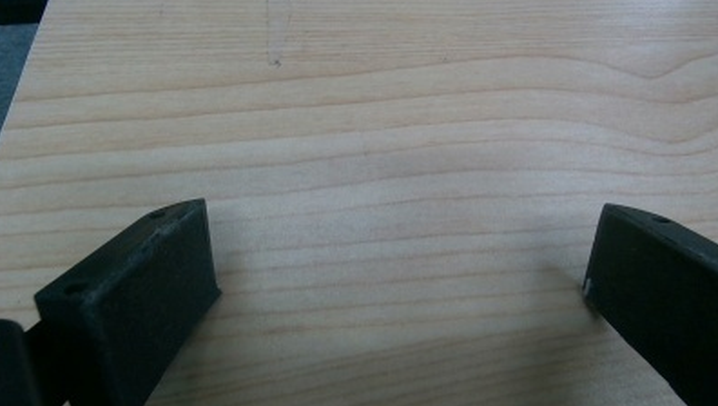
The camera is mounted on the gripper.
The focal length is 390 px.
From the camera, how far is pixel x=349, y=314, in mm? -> 94 millimeters
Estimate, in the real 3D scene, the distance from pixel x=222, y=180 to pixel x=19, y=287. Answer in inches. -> 2.1 inches
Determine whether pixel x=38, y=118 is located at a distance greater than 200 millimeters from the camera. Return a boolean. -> false
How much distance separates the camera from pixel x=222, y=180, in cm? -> 10.9 centimeters
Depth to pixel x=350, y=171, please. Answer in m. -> 0.110 meters
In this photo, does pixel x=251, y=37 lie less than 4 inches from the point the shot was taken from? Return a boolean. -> false
